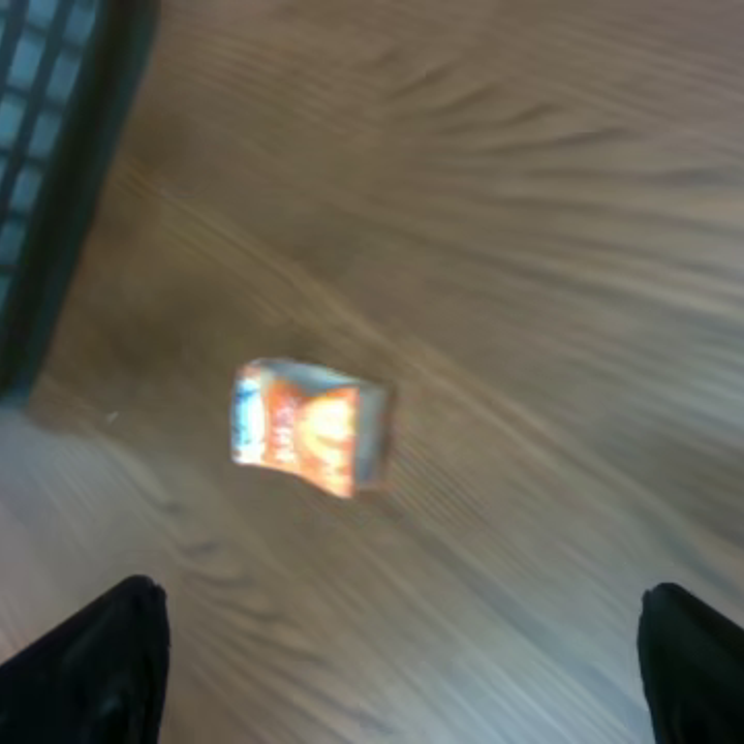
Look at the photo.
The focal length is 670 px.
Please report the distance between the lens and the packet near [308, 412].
Roughly 30.7 cm.

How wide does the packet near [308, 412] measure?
5.4 cm wide.

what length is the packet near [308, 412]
It measures roughly 7.9 cm.

